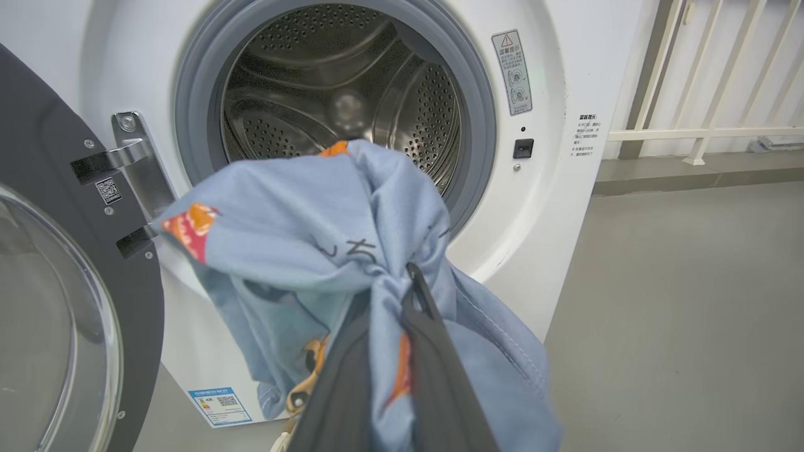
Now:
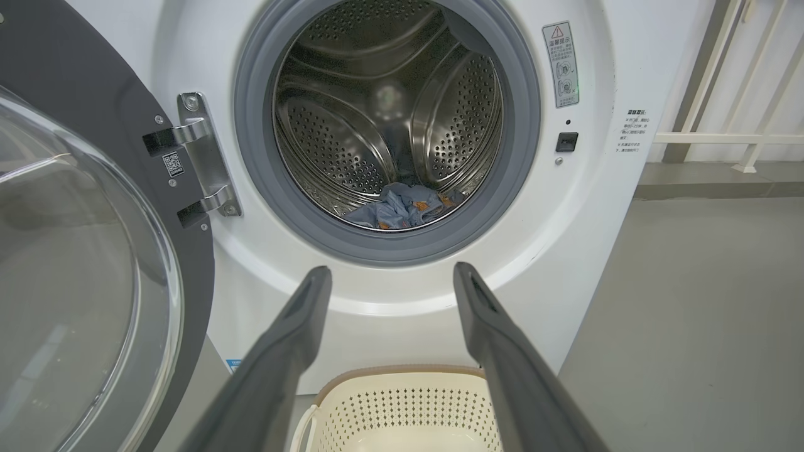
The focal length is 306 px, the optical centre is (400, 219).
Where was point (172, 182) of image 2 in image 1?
[108, 210]
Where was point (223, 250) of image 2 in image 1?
[175, 277]
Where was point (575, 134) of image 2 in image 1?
[531, 141]
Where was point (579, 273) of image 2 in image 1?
[544, 275]
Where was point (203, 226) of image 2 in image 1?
[148, 254]
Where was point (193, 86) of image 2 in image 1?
[129, 106]
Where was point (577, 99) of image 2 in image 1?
[530, 106]
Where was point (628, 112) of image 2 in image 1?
[580, 117]
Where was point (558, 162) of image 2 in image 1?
[516, 168]
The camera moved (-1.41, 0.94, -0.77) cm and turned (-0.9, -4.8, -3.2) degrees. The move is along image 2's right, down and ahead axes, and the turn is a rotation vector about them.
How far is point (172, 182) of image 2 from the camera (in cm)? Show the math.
Match in image 1: (108, 210)
Lens distortion: too large to triangulate
Estimated depth ≈ 26.2 cm
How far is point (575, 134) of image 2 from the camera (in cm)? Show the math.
Match in image 1: (531, 141)
Lens distortion: small
With the camera's turn undone = (531, 141) rotated by (0.9, 4.8, 3.2) degrees = (568, 141)
Disparity in x = 568 - 575 = -7 px, too small to triangulate
Estimated depth ≈ 32.2 cm
